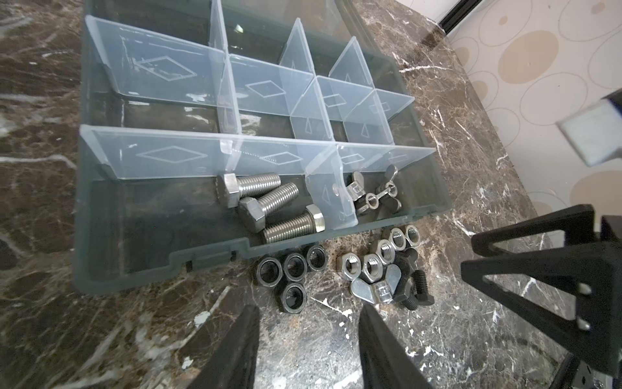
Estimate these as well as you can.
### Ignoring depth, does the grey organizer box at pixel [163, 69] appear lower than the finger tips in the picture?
No.

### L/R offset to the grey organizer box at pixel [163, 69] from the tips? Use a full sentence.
To line the gripper up with the grey organizer box at pixel [163, 69], it needs to move 0.100 m to the left.

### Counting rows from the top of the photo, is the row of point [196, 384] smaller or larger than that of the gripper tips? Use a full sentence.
The row number is larger for point [196, 384].

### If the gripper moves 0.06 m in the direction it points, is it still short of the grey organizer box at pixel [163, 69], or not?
Yes.

